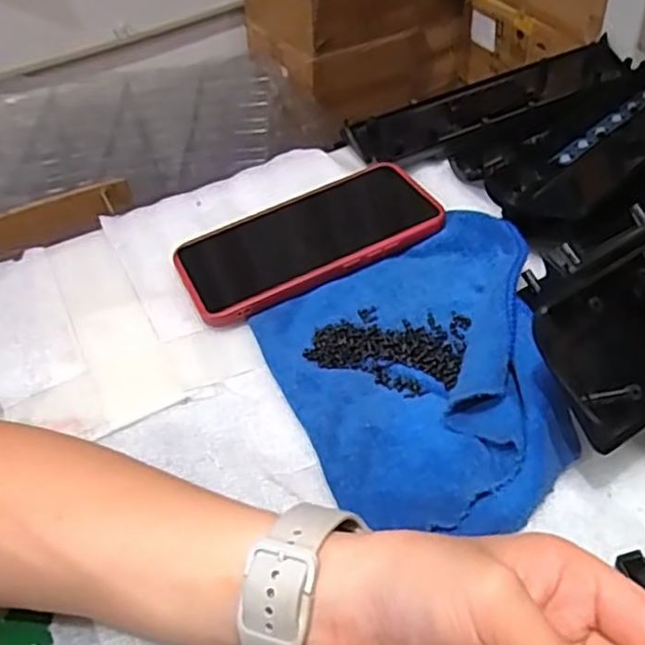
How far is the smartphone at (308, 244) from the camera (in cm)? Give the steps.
Opposite edges: (188, 293), (425, 189)
True size across the view: about 16.5 cm
Size in the image = sqrt((425 - 188)^2 + (293 - 189)^2) = 259 px
Focal length: about 700 px
Depth = focal length * true size / size in the image = 700 * 16.5 / 259 = 44.6 cm
